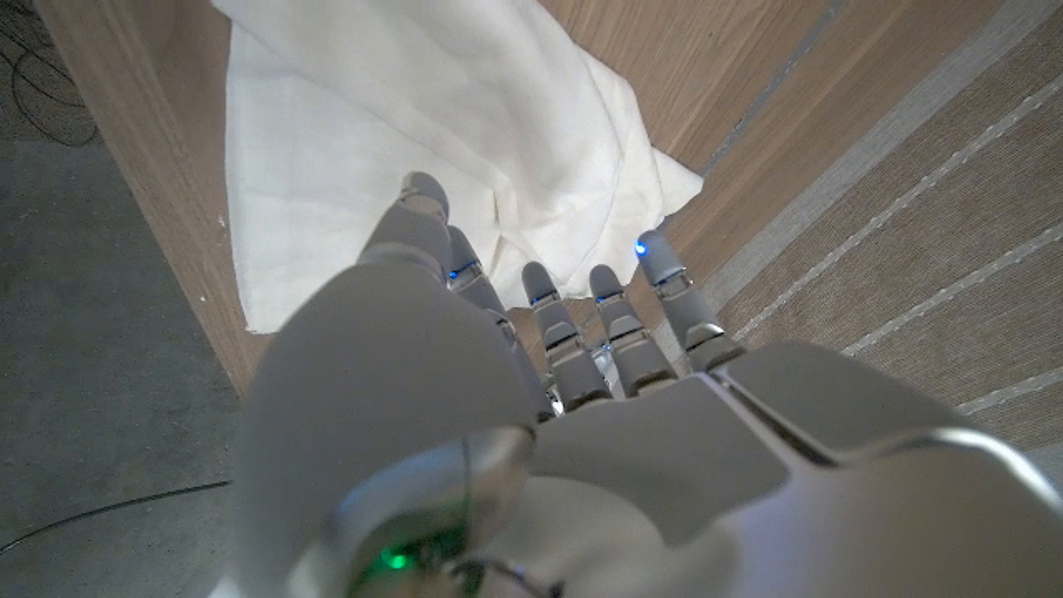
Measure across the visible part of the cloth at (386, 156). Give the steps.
Real size ≈ 27.7 cm
Edges: (226, 167), (647, 139)
Size in the image = √((647 - 226)² + (167 - 139)²) = 422 px
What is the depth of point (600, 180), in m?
0.257
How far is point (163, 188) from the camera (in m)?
0.205
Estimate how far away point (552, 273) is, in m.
0.365
